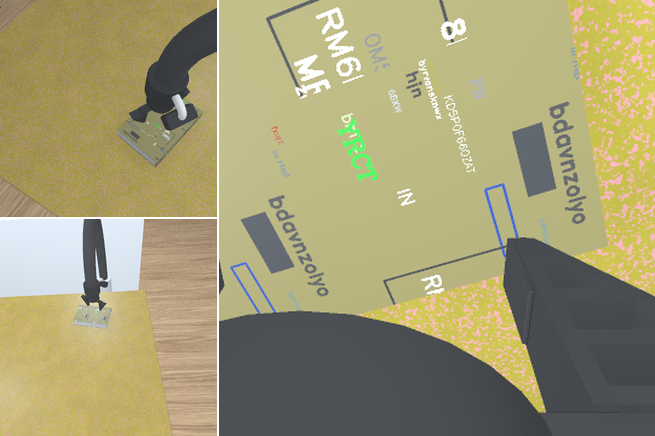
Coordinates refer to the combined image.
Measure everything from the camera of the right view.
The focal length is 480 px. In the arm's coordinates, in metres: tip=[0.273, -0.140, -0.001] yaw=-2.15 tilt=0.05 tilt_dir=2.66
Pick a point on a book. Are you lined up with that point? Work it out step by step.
Book: pixel (322, 144)
Where the gripper would land: (374, 167)
Offset right in the image ≈ -0.016 m
Offset up in the image ≈ 0.008 m
Image right, in the arm's axes = (cos(yaw), sin(yaw)) = (cos(-2.15), sin(-2.15)) = (-0.547, -0.837)
Image up, in the arm's axes = (-sin(yaw), cos(yaw)) = (0.837, -0.547)
Move = offset right × image right + offset up × image up = -0.016 × (-0.547, -0.837) + 0.008 × (0.837, -0.547) = (0.015, 0.009) m
Goal = tip + move = (0.273, -0.140) + (0.015, 0.009) = (0.288, -0.131) m
Length of the move = √(0.015² + 0.009²) = 0.017 m
Lined up (within 0.02 m)? 0.017 < 0.02, so yes
